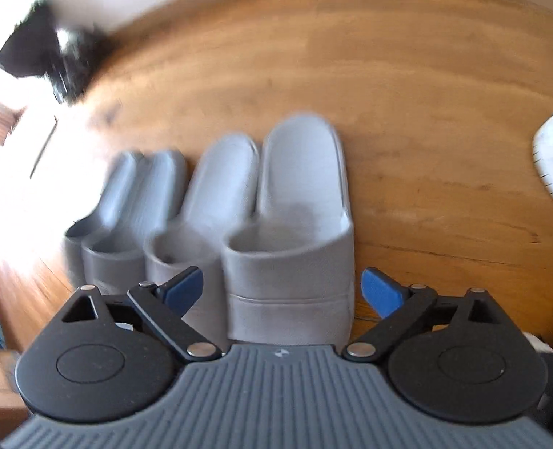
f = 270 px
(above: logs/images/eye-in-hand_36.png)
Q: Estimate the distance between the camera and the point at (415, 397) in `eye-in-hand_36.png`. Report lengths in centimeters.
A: about 4.2 cm
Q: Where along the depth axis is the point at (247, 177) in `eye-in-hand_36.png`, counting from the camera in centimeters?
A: about 28.4 cm
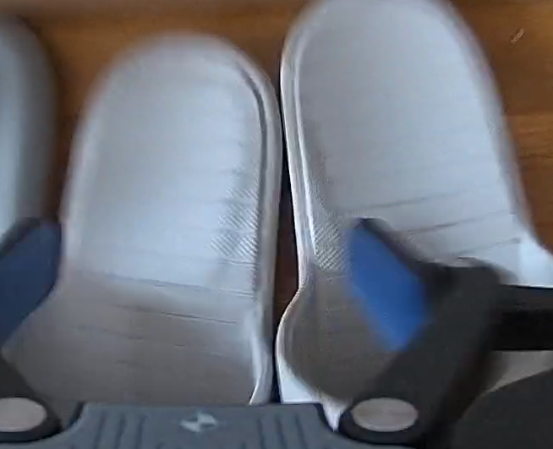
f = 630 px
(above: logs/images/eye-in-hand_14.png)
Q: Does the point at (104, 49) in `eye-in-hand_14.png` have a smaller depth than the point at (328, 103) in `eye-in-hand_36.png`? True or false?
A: false
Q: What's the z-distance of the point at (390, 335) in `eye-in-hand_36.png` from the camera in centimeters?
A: about 6.5 cm
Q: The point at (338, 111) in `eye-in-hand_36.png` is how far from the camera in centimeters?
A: about 26.8 cm
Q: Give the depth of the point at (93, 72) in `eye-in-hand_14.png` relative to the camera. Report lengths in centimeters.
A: about 48.9 cm
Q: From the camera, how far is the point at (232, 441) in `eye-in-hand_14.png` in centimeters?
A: about 6.5 cm
